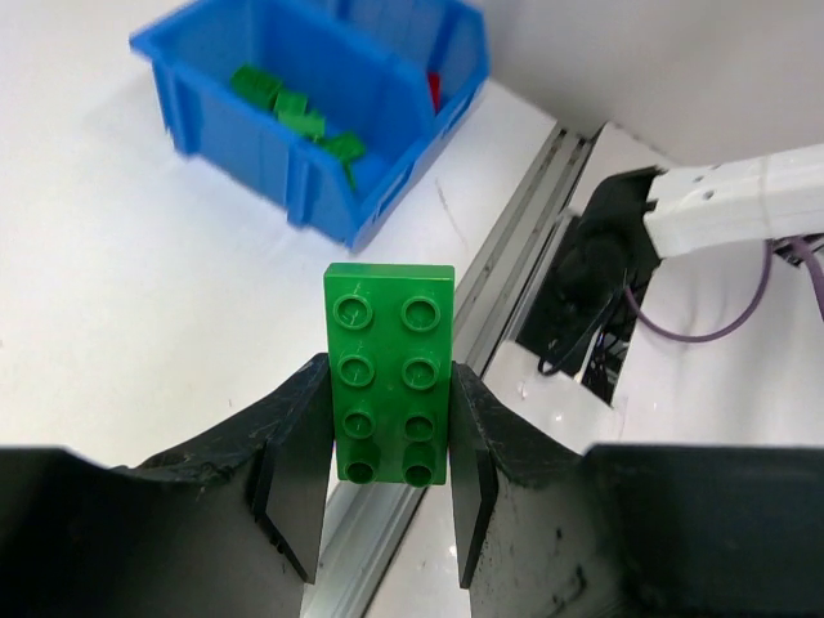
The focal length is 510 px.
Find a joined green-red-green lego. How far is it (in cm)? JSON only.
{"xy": [388, 309], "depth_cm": 12.0}
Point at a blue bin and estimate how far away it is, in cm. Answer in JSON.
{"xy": [358, 57], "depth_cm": 48.5}
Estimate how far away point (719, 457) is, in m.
0.033
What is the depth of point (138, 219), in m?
0.462
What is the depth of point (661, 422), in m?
0.517
